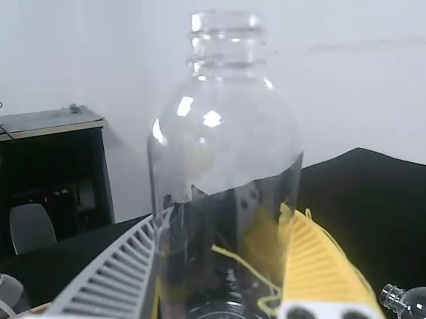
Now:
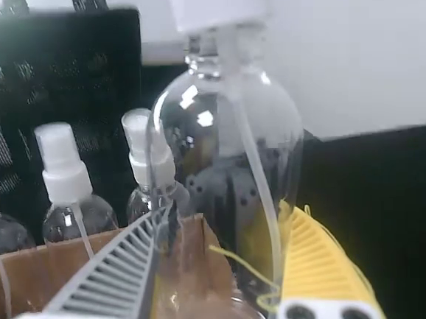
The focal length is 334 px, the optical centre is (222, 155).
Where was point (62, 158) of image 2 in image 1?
out of view
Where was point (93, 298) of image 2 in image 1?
on the gripper
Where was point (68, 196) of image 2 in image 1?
out of view
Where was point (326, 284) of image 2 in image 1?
on the gripper
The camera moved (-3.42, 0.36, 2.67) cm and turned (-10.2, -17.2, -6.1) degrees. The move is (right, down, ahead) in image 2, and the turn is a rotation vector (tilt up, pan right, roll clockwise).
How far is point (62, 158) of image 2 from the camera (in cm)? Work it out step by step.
Match in image 1: out of view, so can't triangulate
Depth by eye ≈ 17.4 cm
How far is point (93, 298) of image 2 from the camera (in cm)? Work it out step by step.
Match in image 1: it moves with the camera, so can't triangulate
Depth by eye ≈ 8.2 cm
